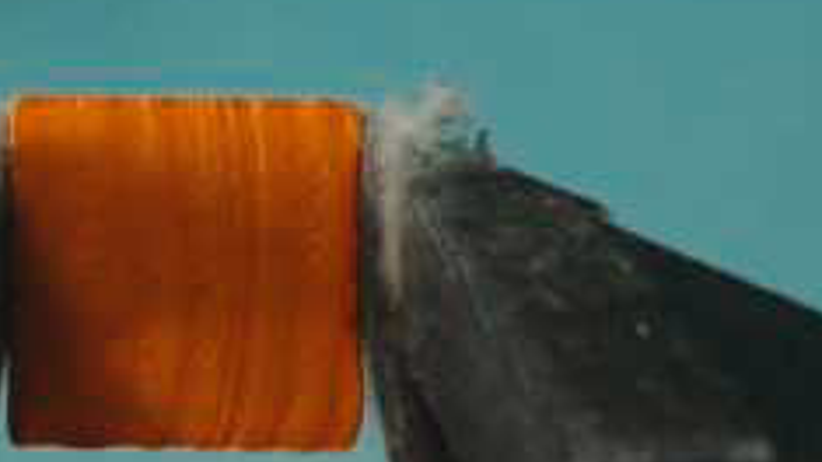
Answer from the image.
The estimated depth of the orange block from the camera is 14.0 cm.
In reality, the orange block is 2.1 cm wide.
